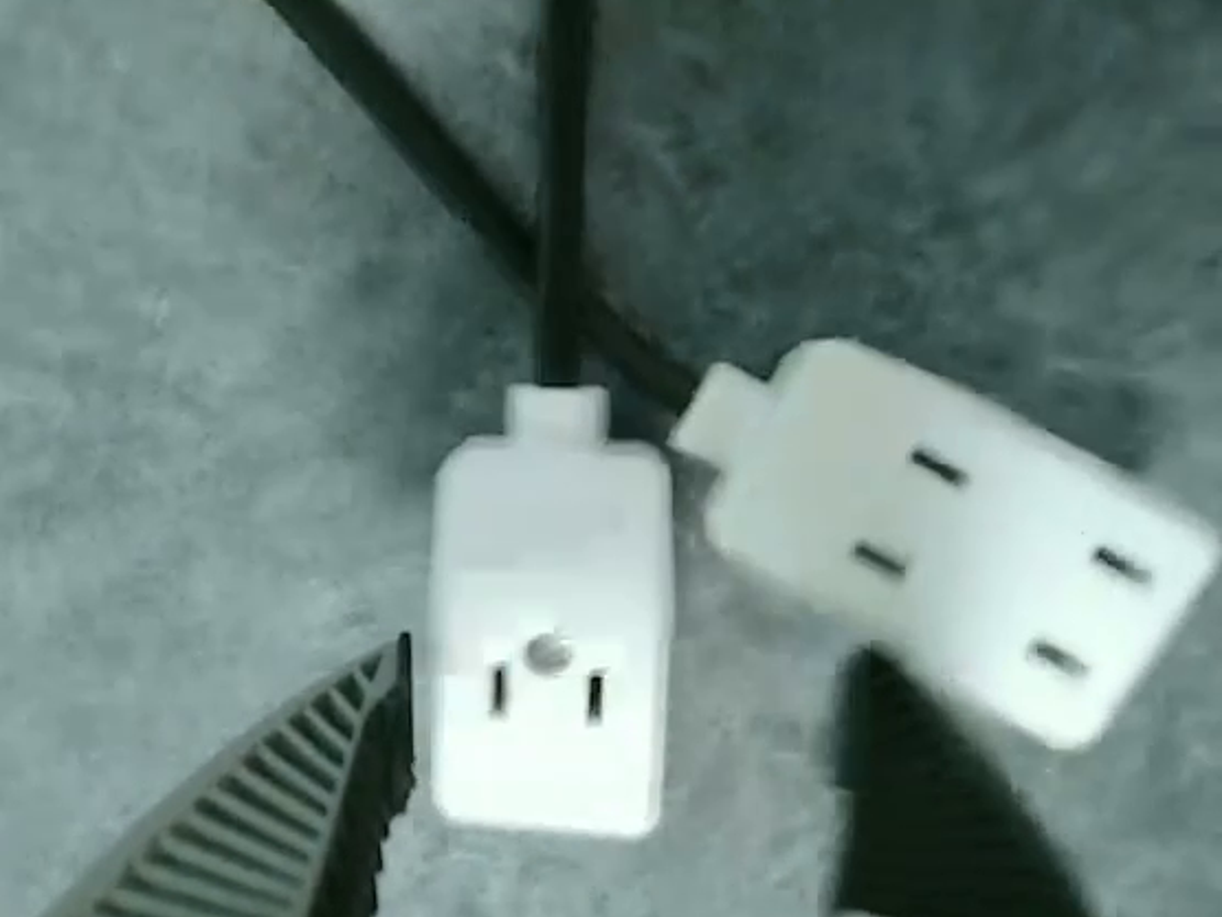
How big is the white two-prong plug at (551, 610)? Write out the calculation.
Real size ≈ 5.7 cm
Endpoints: (551, 390), (551, 830)
Size in pixels = 830 − 390 = 440 px
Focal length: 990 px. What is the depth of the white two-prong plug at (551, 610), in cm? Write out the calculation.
Depth = focal length × real size / size in pixels = 990 × 5.7 / 440 = 12.8 cm
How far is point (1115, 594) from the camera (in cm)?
10.9
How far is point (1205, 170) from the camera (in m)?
0.114
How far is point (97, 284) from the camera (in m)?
0.139
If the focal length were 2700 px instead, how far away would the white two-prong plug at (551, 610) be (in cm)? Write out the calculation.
Depth = focal length × real size / size in pixels = 2700 × 5.7 / 440 = 35.0 cm
